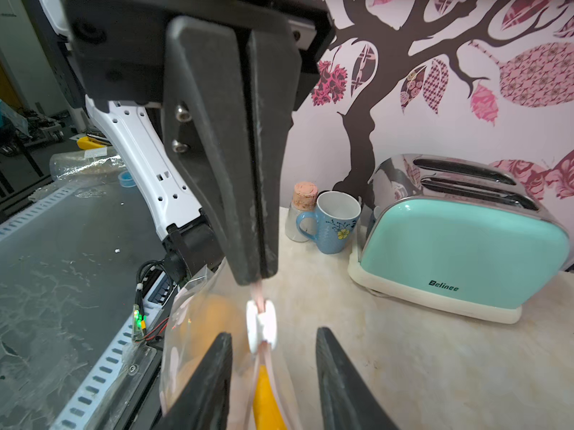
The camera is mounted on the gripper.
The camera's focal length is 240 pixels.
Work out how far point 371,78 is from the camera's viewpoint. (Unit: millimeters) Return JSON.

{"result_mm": 459}

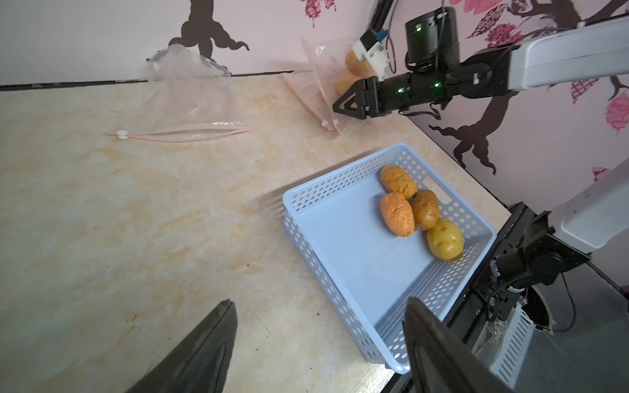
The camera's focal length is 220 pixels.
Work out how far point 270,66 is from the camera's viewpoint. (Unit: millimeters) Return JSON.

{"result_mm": 711}

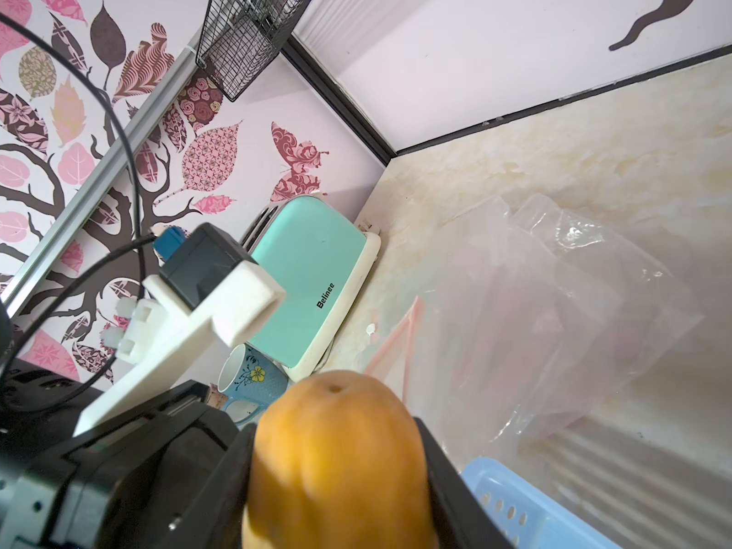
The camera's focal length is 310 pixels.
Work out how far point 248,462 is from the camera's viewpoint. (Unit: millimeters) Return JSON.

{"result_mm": 77}

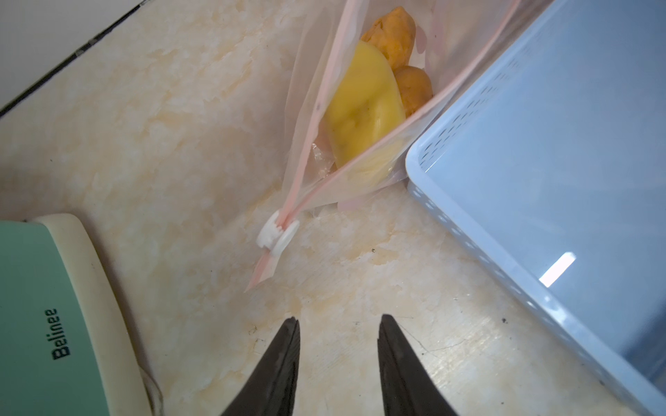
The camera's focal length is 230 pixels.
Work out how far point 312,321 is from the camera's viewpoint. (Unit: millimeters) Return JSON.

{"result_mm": 227}

